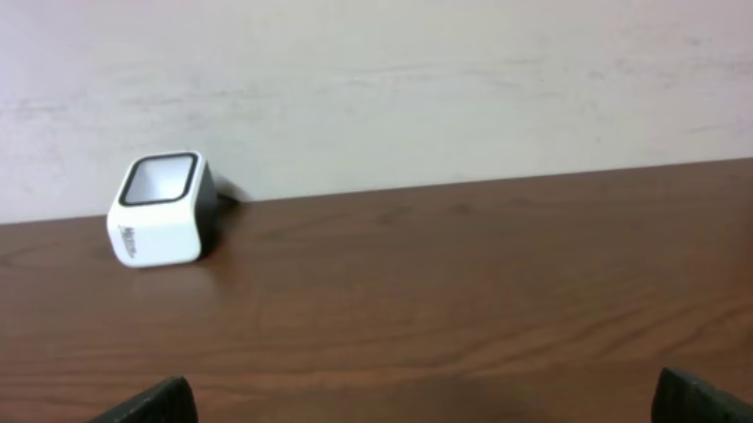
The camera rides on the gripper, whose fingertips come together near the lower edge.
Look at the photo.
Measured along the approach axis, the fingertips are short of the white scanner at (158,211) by 0.349 m.
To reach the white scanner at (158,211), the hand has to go left.
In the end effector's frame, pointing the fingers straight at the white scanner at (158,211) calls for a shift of 0.260 m to the left and 0.080 m down.
